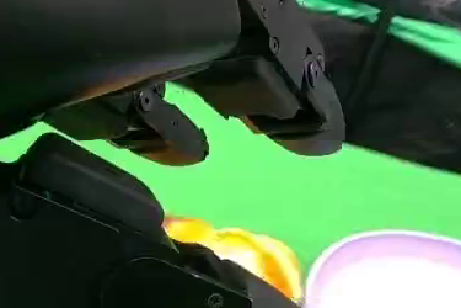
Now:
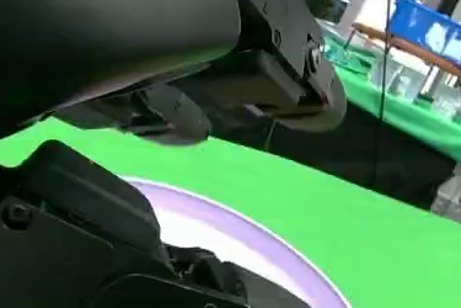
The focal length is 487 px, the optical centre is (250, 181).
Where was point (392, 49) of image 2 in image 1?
out of view
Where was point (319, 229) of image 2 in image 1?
out of view
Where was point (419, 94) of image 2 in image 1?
out of view
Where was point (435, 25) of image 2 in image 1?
out of view
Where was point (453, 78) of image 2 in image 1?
out of view
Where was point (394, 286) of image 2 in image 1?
out of view
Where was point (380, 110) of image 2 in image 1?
out of view
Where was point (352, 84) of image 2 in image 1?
out of view
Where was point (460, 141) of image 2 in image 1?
out of view
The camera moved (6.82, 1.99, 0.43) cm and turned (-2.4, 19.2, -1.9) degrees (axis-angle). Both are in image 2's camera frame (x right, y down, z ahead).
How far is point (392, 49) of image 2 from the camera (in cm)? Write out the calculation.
In image 1: out of view, so can't triangulate
Depth by eye ≈ 97.3 cm
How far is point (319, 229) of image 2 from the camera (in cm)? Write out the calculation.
In image 1: out of view, so can't triangulate
Depth by eye ≈ 41.6 cm
